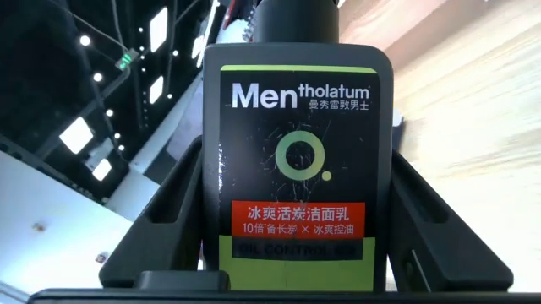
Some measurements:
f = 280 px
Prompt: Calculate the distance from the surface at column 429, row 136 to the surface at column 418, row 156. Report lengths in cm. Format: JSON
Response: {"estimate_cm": 3.1}

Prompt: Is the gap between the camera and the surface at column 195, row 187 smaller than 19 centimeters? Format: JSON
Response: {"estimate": true}

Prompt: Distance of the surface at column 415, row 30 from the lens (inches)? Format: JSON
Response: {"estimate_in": 22.8}

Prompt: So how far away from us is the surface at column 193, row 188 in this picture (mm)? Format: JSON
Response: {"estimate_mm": 94}

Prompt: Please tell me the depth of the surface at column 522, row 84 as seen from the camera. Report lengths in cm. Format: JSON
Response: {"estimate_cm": 27.8}

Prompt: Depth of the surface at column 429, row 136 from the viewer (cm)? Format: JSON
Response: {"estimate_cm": 35.6}

